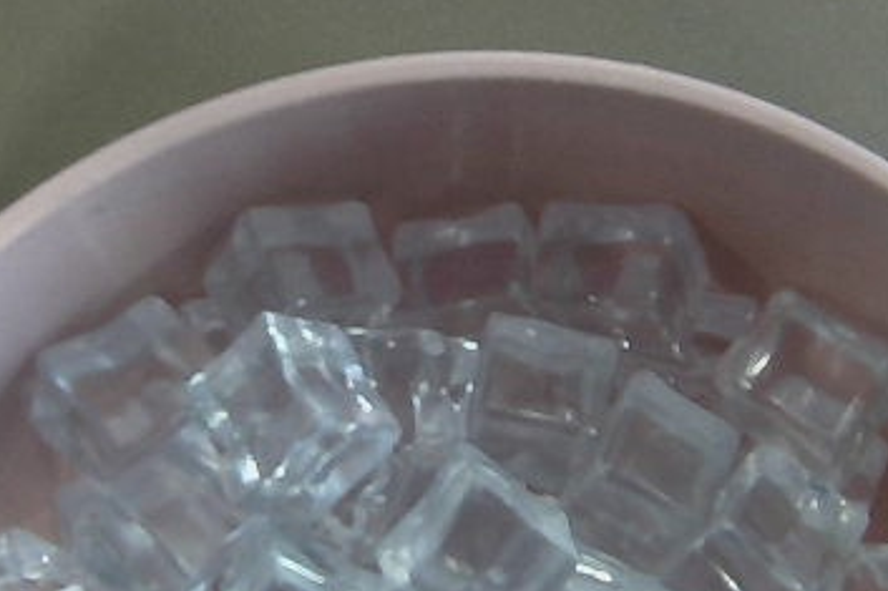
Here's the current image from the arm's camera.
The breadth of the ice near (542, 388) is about two centimetres.
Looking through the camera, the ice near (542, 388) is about nineteen centimetres away.
